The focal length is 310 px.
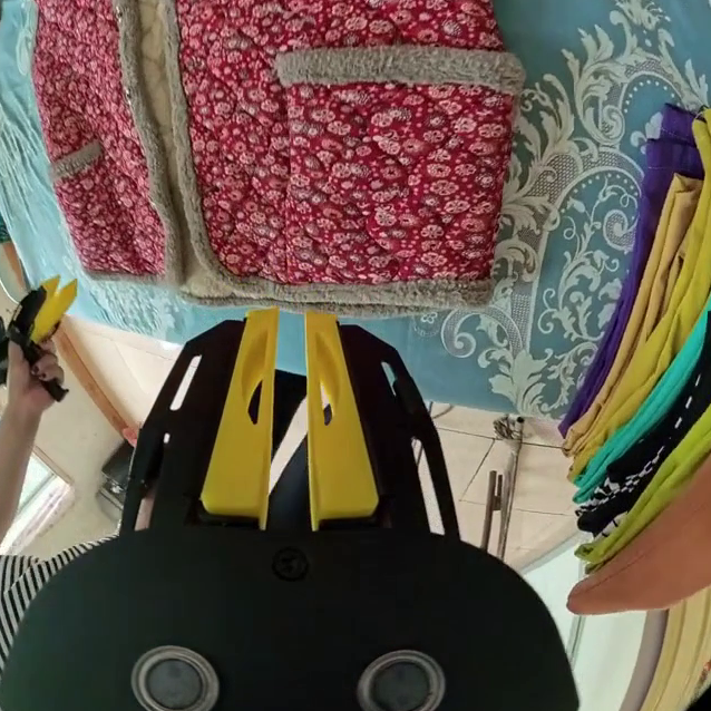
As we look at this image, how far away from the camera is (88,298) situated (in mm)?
533

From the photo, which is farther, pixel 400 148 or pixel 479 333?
pixel 479 333

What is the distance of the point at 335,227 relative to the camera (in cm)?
25.4

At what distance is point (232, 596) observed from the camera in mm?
40

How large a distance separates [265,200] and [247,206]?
0.02 meters

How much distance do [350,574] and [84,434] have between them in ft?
15.08

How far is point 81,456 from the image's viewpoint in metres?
2.94

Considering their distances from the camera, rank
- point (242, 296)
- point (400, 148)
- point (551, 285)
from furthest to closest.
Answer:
point (242, 296), point (551, 285), point (400, 148)

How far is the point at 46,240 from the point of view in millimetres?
457

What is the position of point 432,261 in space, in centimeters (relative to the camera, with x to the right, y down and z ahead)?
(6.5, -7.4, 24.6)

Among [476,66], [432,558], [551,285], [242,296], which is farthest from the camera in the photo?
[242,296]

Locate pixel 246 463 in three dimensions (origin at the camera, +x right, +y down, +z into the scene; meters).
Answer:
(-0.024, 0.025, 0.067)

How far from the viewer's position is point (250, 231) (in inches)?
11.42

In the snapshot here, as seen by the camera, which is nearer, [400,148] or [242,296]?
[400,148]

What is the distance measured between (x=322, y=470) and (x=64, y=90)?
1.719 feet

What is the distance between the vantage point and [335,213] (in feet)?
0.81

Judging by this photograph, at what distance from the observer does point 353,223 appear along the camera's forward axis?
24.9 centimetres

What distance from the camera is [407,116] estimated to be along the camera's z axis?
0.595 ft

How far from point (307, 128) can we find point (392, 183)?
0.266ft

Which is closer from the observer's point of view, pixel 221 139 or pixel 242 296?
pixel 221 139

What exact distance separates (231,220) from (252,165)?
0.07 m

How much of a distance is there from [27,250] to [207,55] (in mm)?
867

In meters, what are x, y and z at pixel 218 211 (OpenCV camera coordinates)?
(-0.139, -0.151, 0.283)
